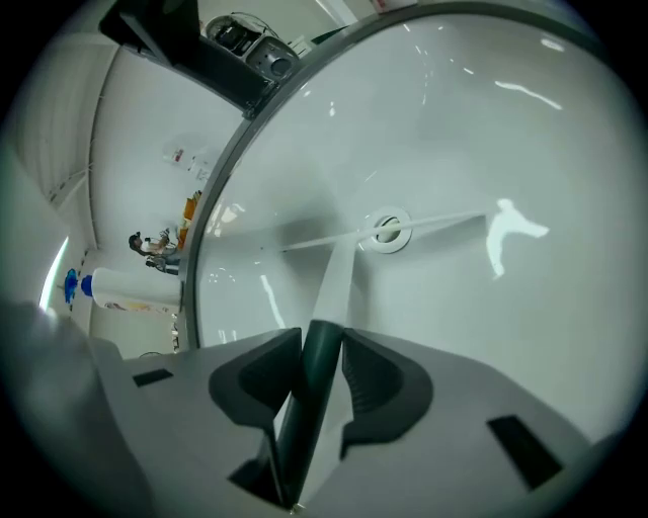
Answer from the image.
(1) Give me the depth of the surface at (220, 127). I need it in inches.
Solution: about 58.9 inches
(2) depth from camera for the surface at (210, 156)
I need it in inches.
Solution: about 66.2 inches
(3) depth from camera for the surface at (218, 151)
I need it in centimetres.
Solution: about 174.4 centimetres
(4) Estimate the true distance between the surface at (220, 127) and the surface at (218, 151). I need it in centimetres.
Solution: about 35.5 centimetres
